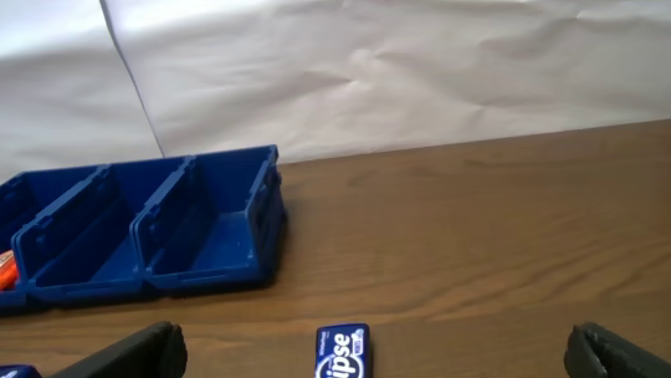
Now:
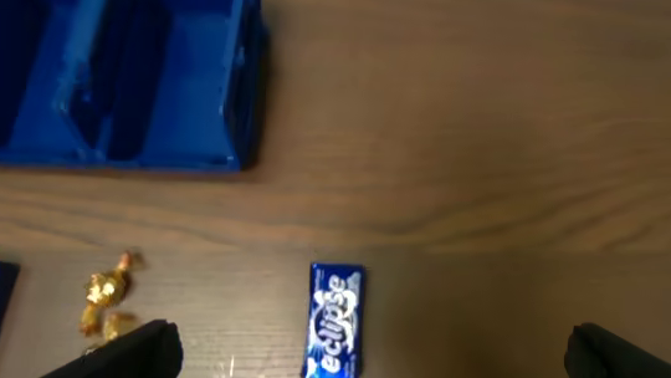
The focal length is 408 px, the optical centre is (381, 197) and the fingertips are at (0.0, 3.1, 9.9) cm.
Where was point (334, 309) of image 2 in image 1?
[340, 360]
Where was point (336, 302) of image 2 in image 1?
[342, 354]
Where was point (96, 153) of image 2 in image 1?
[147, 269]
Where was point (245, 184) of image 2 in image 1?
[263, 298]
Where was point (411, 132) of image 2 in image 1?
[404, 246]
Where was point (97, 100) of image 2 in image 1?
[158, 235]
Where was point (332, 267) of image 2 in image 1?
[337, 328]
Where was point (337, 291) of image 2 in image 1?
[342, 345]
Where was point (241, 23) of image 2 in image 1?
[266, 176]
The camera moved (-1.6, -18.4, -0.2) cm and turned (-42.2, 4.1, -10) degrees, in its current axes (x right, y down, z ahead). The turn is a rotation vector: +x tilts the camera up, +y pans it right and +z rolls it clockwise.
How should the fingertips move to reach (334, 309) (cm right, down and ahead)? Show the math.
In image 1: (340, 360)
Lens distortion: small
Corrected for the turn = (340, 360) rotated by (42.2, -4.1, 10) degrees = (309, 34)
Shift in y = 34 - 309 = -275 px
Pixels from centre = 34 - 197 = -163 px
Depth = (focal length · move down - pixels from centre · move ahead) / shift = (408 · (-18.4) - (-163) · (-0.2)) / (-275) = (-7507.2 - 32.6) / (-275) = -7539.8 / (-275) = 27.4 cm
Right of the camera = (x - centre x) · depth / focal length = (334 - 381) · 27.4 / 408 = -3.2 cm
Down from the camera = (y - centre y) · depth / focal length = (309 - 197) · 27.4 / 408 = 7.5 cm
From the fingertips = (right, down, depth) - fingertips = (-3.2, 7.5, 27.4) - (0.0, 3.1, 9.9) = (-3.2, 4.4, 17.5) cm
Between the fingers? no
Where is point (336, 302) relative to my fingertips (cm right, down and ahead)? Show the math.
In image 1: (342, 354)
Lens distortion: small
Corrected for the turn = (342, 354) rotated by (42.2, -4.1, 10) degrees = (311, 28)
Shift in y = 28 - 302 = -274 px
Pixels from centre = 28 - 197 = -169 px
Depth = (focal length · move down - pixels from centre · move ahead) / shift = (408 · (-18.4) - (-169) · (-0.2)) / (-274) = (-7507.2 - 33.8) / (-274) = -7541 / (-274) = 27.5 cm
Right of the camera = (x - centre x) · depth / focal length = (336 - 381) · 27.5 / 408 = -3.0 cm
Down from the camera = (y - centre y) · depth / focal length = (302 - 197) · 27.5 / 408 = 7.1 cm
From the fingertips = (right, down, depth) - fingertips = (-3.0, 7.1, 27.5) - (0.0, 3.1, 9.9) = (-3.0, 4.0, 17.6) cm
Between the fingers? no
